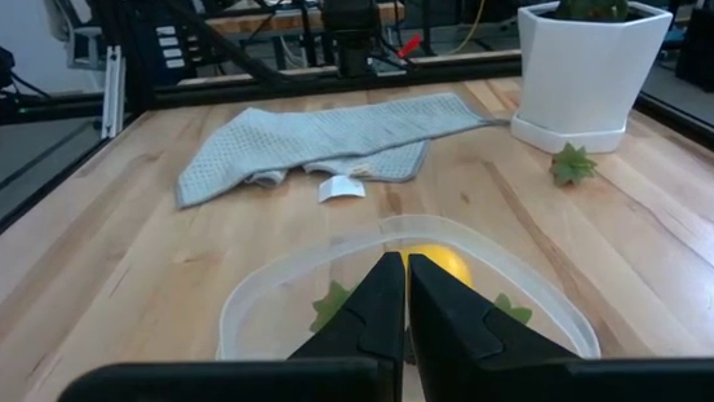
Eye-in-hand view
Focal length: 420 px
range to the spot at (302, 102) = 68.6 centimetres.
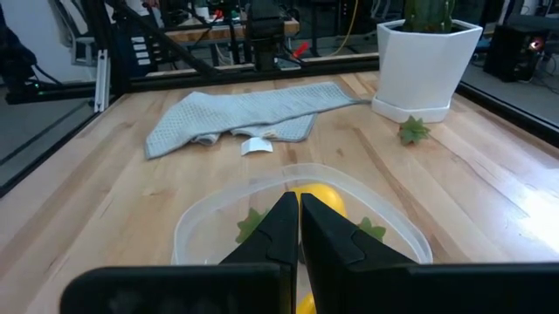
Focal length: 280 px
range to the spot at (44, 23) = 286.9 centimetres.
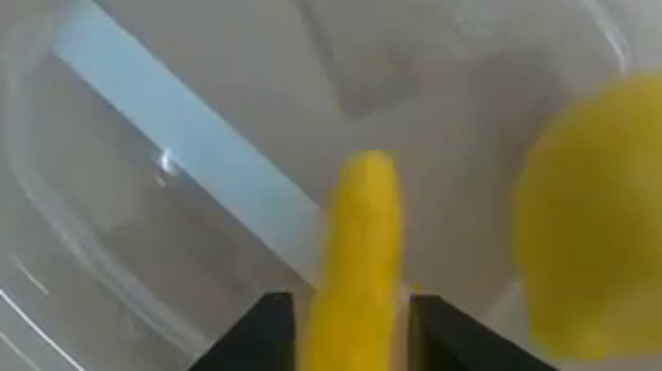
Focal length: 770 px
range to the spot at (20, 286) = 15.0 centimetres.
